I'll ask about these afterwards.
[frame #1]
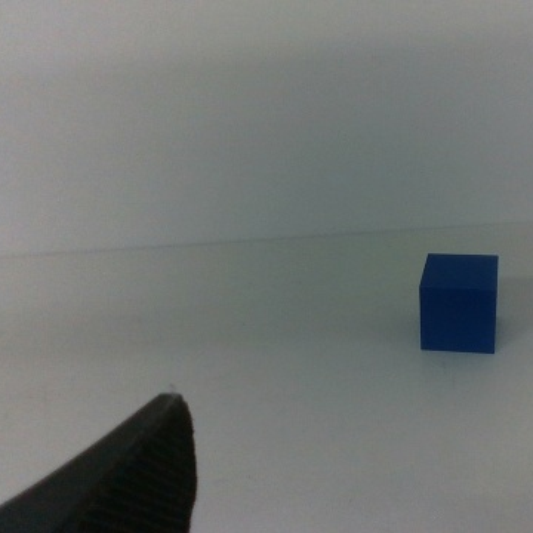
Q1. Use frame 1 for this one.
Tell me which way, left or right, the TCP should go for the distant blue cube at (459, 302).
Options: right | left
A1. right

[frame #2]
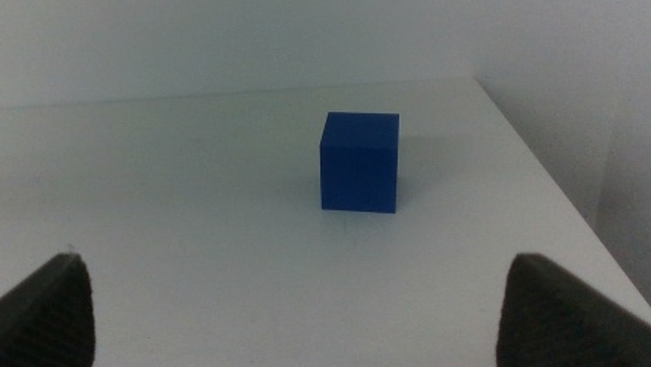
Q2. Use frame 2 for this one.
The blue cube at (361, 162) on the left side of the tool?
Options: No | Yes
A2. No

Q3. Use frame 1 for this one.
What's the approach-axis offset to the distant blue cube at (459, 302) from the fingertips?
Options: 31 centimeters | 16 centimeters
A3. 31 centimeters

